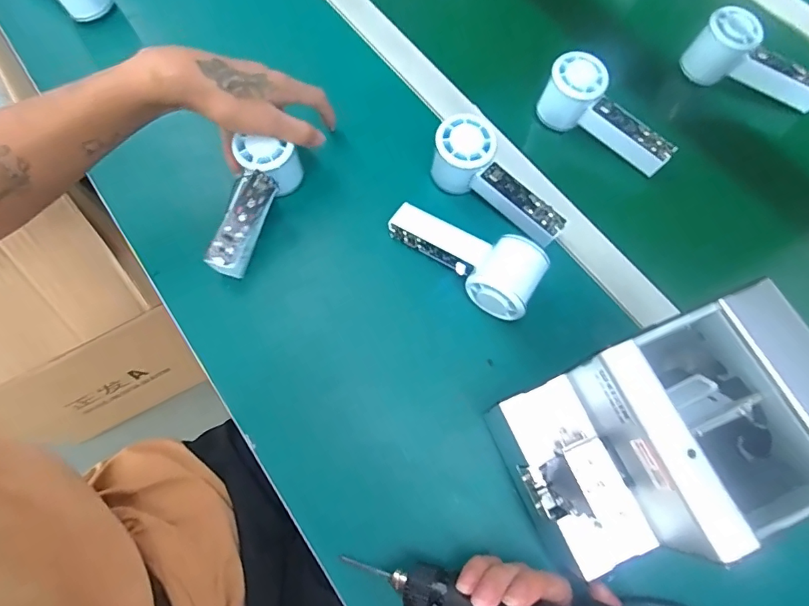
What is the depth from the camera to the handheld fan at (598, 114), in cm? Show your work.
Edges: (546, 83), (677, 148)
Real size across the view ≈ 15.5 cm
Size in pixels = √((677 − 546)² + (148 − 83)²) = 146 px
Focal length ≈ 450 px
Depth = focal length × real size ÷ size in pixels = 450 × 15.5 ÷ 146 = 47.8 cm
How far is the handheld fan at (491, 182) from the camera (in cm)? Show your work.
Edges: (443, 121), (545, 248)
Real size across the view ≈ 16.3 cm
Size in pixels = √((545 − 443)² + (248 − 121)²) = 163 px
Depth = focal length × real size ÷ size in pixels = 450 × 16.3 ÷ 163 = 45.0 cm
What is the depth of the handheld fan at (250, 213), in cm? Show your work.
Edges: (273, 137), (238, 279)
Real size across the view ≈ 14.0 cm
Size in pixels = √((273 − 238)² + (279 − 137)²) = 146 px
Depth = focal length × real size ÷ size in pixels = 450 × 14.0 ÷ 146 = 43.2 cm
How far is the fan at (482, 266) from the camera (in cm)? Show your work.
Edges: (392, 215), (535, 290)
Real size across the view ≈ 15.4 cm
Size in pixels = √((535 − 392)² + (290 − 215)²) = 161 px
Depth = focal length × real size ÷ size in pixels = 450 × 15.4 ÷ 161 = 43.0 cm
